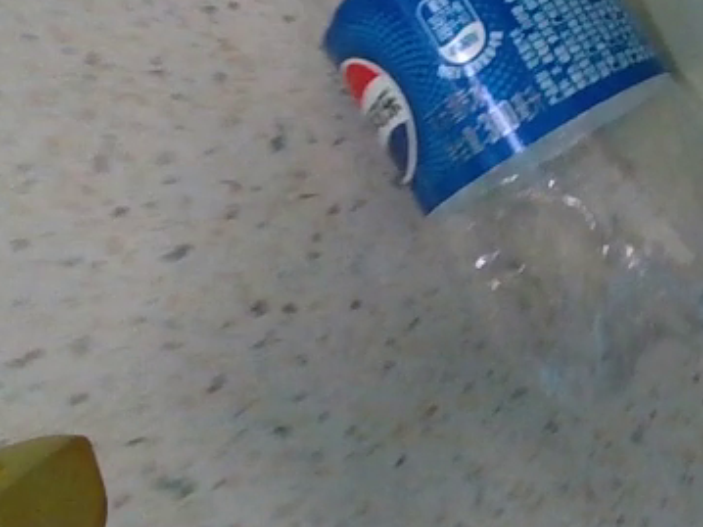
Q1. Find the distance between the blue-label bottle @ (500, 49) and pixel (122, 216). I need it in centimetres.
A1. 8.8cm.

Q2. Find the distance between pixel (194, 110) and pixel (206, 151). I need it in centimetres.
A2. 1.0cm.

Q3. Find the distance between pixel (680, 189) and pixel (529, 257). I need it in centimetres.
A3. 3.2cm.

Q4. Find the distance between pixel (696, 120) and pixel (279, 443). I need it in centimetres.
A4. 10.9cm.

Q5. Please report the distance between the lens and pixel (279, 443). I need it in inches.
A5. 6.6in.

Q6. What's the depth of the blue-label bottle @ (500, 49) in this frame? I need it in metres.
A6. 0.123m.

